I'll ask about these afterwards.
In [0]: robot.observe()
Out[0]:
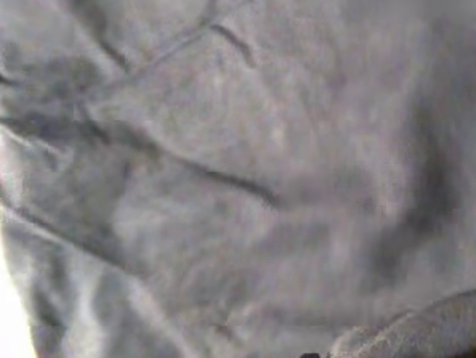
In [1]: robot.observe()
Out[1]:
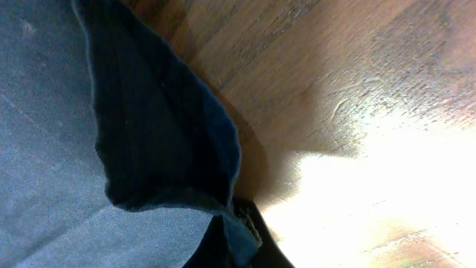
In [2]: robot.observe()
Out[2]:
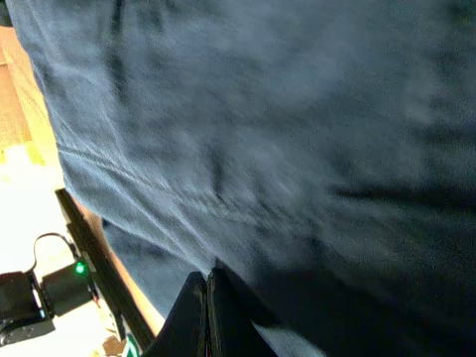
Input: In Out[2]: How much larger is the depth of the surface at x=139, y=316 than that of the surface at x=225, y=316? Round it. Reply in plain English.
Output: From the camera, the surface at x=139, y=316 is more distant than the surface at x=225, y=316 by 31 cm.
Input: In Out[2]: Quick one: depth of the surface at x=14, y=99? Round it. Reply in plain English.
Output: Along the camera's viewing axis, the surface at x=14, y=99 is 76 cm out.
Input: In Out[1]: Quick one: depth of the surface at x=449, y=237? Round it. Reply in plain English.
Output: Along the camera's viewing axis, the surface at x=449, y=237 is 9 cm out.
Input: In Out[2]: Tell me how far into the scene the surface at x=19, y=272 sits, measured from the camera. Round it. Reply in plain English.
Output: The depth of the surface at x=19, y=272 is 42 cm.
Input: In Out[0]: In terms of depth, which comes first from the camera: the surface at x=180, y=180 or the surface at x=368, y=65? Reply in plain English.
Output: Comparing the surface at x=180, y=180 and the surface at x=368, y=65, the smaller distance from the camera belongs to the surface at x=368, y=65.
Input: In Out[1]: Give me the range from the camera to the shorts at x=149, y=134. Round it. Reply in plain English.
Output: The distance between the camera and the shorts at x=149, y=134 comes out to 9 cm.
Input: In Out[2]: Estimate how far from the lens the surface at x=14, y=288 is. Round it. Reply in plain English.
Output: Relative to the camera, the surface at x=14, y=288 sits at a depth of 40 cm.
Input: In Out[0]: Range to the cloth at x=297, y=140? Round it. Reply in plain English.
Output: Measured from the camera, the cloth at x=297, y=140 is 15 cm away.
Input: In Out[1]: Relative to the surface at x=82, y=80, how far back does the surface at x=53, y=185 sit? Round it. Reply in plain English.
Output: Compared with the surface at x=82, y=80, the surface at x=53, y=185 is farther from the lens by 3 cm.
